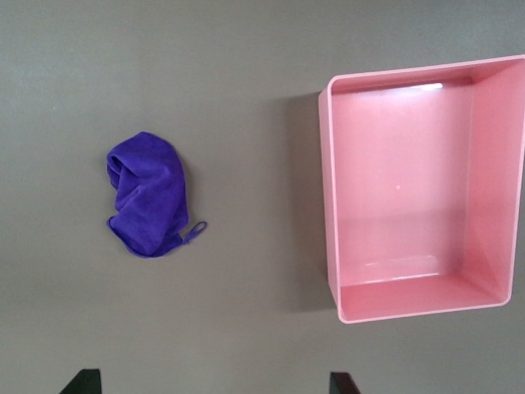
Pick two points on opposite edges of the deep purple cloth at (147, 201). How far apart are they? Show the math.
Real span: about 17.1 cm
Edges: (123, 142), (168, 252)
Apparent span = sqrt((168 - 123)^2 + (252 - 142)^2) = 119 px
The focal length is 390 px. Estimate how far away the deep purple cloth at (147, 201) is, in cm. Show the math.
Depth = focal length * real span / apparent span = 390 * 17.1 / 119 = 56.0 cm
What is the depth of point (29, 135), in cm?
55.1
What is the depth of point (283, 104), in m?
0.55
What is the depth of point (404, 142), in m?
0.56
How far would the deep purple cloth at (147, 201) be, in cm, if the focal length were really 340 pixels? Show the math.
Depth = focal length * real span / apparent span = 340 * 17.1 / 119 = 48.9 cm
